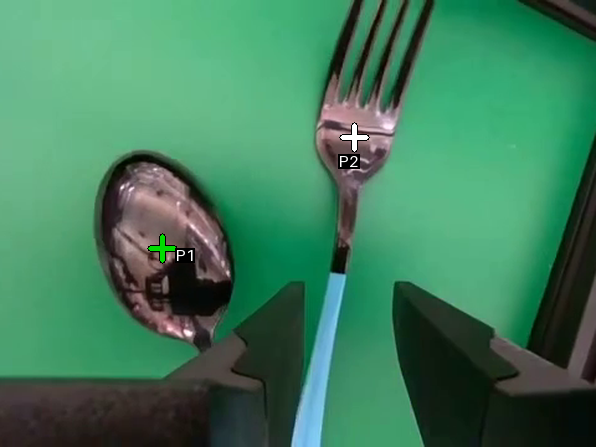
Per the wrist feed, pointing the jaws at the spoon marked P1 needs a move up.
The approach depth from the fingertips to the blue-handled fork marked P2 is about 0.032 meters.
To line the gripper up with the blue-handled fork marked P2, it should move 0.003 meters to the right and 0.037 meters up.
